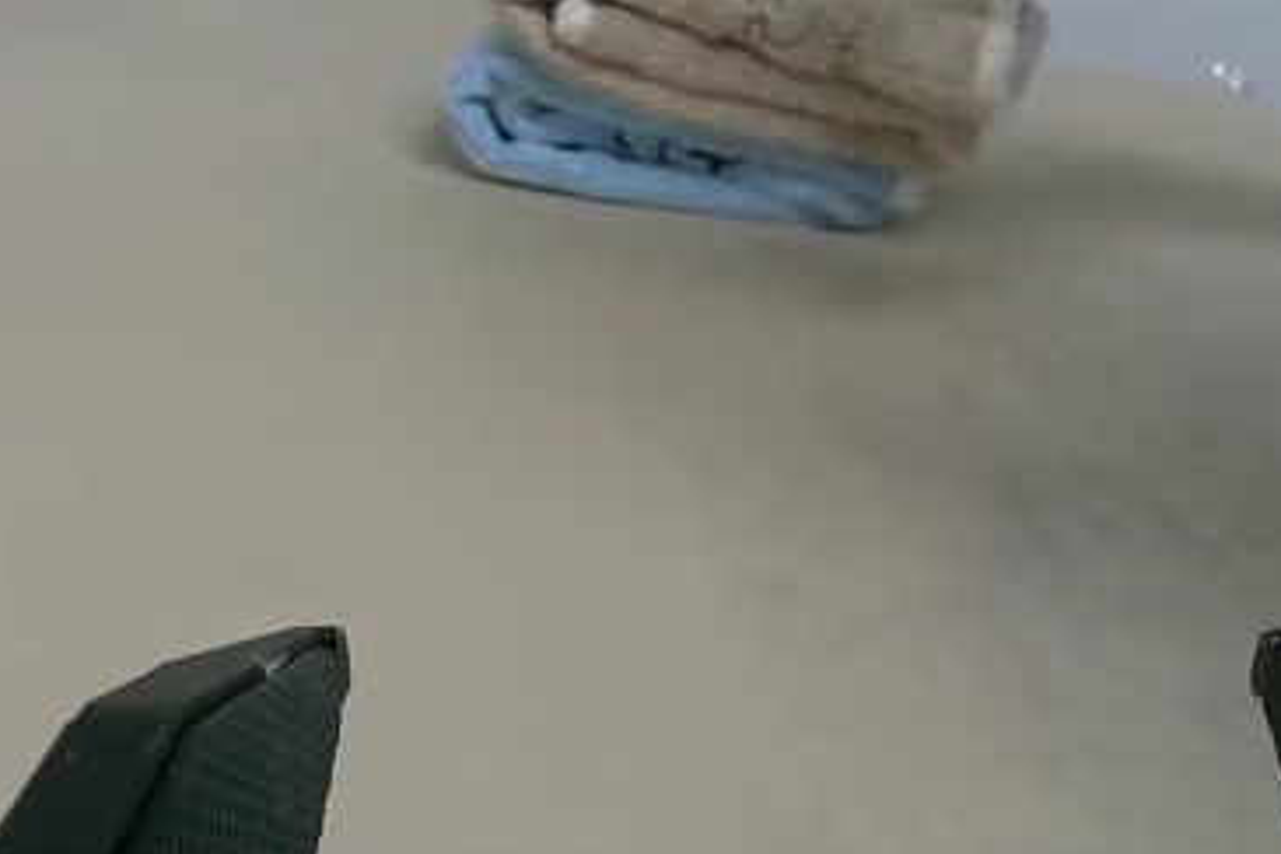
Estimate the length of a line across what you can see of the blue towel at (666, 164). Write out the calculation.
Real size ≈ 14.4 cm
Endpoints: (448, 90), (859, 230)
Size in the image = sqrt((859 - 448)^2 + (230 - 90)^2) = 434 px
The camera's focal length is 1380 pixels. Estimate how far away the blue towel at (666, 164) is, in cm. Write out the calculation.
Depth = focal length * real size / size in the image = 1380 * 14.4 / 434 = 45.8 cm
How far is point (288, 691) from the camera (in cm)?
9.2
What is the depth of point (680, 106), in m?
0.441
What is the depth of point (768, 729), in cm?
23.0
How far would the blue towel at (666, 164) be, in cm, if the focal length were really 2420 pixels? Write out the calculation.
Depth = focal length * real size / size in the image = 2420 * 14.4 / 434 = 80.3 cm
